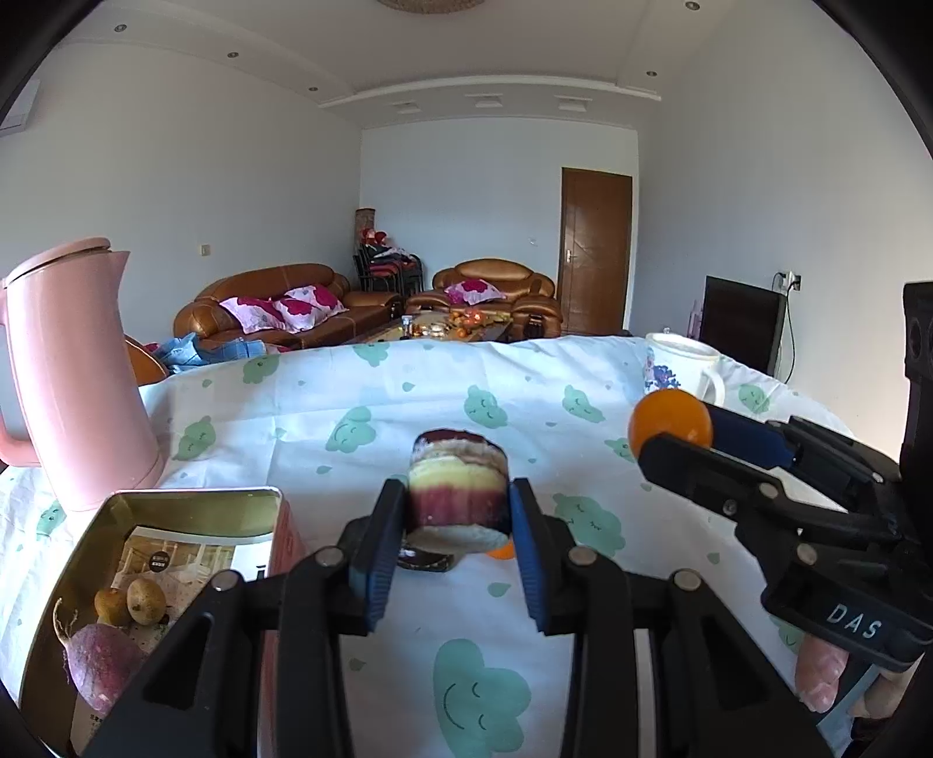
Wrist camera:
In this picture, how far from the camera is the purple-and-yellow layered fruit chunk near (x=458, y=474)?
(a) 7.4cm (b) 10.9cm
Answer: (b) 10.9cm
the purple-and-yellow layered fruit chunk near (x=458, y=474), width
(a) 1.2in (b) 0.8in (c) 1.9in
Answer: (a) 1.2in
